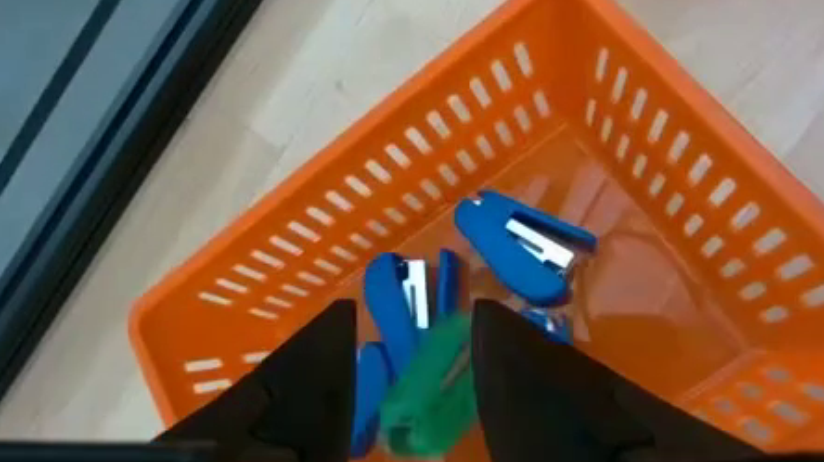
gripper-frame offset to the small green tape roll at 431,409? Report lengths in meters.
0.011 meters to the right, 0.052 meters down, 0.044 meters forward.

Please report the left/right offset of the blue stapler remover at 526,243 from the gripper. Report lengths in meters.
0.038 meters to the right.

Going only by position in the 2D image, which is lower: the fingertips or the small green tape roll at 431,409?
The small green tape roll at 431,409.

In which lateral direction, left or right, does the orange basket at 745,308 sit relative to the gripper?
Right.

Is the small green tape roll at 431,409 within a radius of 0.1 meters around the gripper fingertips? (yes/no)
Yes.

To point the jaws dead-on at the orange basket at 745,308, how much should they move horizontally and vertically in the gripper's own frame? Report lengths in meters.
0.092 meters to the right, 0.020 meters down.

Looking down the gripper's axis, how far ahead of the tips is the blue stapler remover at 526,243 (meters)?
About 0.064 meters.

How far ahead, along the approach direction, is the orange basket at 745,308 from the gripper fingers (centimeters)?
About 4.4 centimeters.

